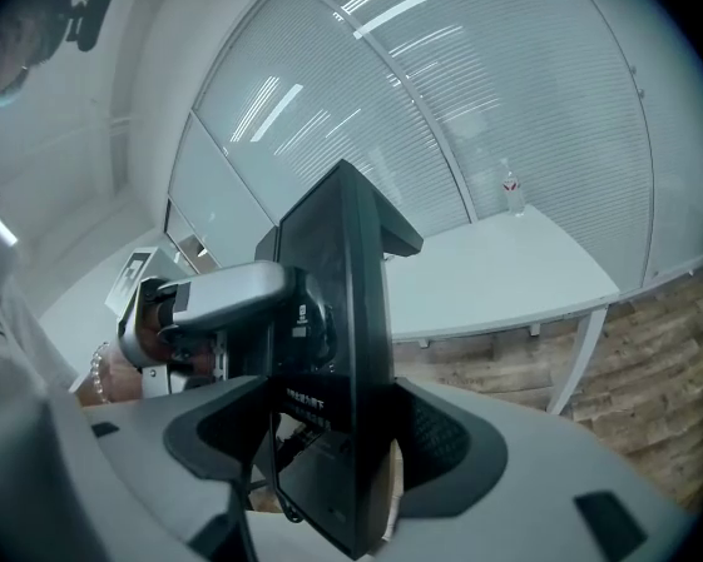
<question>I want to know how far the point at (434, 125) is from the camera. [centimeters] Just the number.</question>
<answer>63.2</answer>
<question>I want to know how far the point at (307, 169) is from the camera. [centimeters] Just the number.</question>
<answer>95.8</answer>
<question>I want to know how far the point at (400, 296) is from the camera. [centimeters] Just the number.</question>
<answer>67.1</answer>
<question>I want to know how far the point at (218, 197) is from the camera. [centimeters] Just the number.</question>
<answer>125.8</answer>
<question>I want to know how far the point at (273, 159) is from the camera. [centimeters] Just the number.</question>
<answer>96.6</answer>
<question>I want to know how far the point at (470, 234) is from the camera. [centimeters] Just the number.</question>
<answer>73.5</answer>
